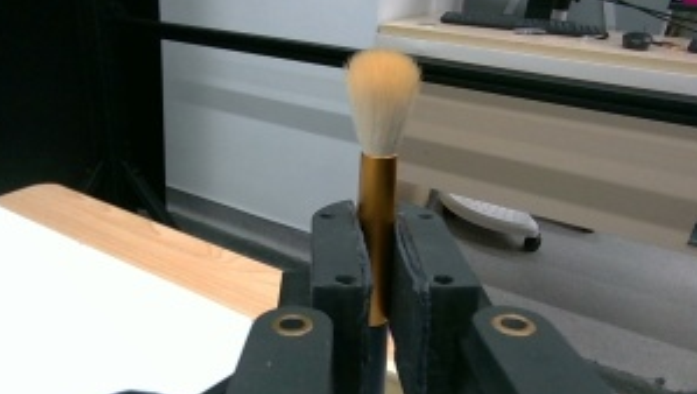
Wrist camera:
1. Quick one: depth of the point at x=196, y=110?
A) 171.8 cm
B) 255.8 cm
A
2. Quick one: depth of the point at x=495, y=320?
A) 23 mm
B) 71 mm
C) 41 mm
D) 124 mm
B
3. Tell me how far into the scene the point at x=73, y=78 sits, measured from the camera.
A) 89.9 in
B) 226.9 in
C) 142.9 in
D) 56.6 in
D
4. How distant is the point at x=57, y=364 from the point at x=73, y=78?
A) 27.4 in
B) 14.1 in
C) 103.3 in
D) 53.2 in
D
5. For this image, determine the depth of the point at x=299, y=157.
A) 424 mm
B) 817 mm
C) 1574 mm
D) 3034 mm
C
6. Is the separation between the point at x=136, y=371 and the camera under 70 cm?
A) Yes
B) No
A
